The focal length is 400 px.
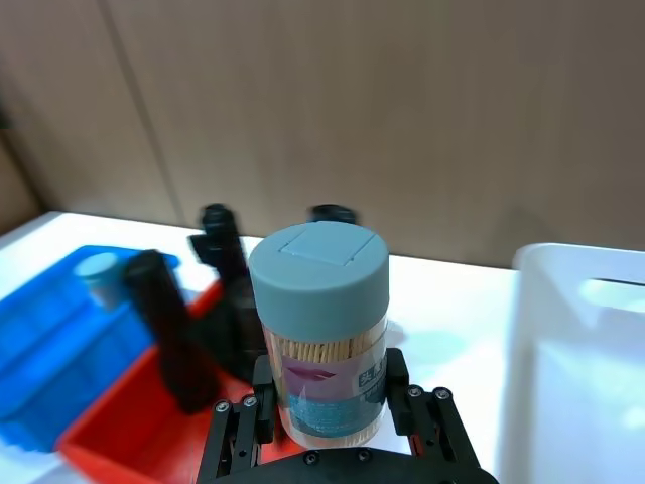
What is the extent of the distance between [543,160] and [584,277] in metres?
0.141

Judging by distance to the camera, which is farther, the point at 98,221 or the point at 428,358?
the point at 98,221

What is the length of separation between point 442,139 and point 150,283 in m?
0.344

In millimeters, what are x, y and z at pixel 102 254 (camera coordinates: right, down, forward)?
(-275, 15, 496)

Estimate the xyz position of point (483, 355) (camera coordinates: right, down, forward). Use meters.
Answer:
(0.166, 0.115, 0.404)

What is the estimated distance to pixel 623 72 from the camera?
355mm

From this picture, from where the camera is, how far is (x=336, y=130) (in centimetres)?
50.3

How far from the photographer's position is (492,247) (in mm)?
504

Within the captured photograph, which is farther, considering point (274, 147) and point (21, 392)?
point (274, 147)

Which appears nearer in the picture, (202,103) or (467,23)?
(467,23)

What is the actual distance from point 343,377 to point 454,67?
38.5 centimetres

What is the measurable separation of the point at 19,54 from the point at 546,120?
794 mm

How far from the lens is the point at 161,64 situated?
0.553 m

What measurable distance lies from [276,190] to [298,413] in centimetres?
48.2

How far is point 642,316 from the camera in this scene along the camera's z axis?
0.341 meters

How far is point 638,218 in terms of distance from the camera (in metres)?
0.416

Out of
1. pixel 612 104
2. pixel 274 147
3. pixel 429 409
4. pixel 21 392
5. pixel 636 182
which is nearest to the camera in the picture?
pixel 429 409

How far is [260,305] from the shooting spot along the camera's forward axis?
0.122 m

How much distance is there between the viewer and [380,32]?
16.52 inches

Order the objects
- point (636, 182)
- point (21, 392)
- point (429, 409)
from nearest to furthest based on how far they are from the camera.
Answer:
point (429, 409), point (636, 182), point (21, 392)

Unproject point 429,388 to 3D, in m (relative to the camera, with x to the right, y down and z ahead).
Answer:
(0.103, 0.138, 0.374)

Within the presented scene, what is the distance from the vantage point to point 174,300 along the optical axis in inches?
12.80

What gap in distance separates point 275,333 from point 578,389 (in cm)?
35.2
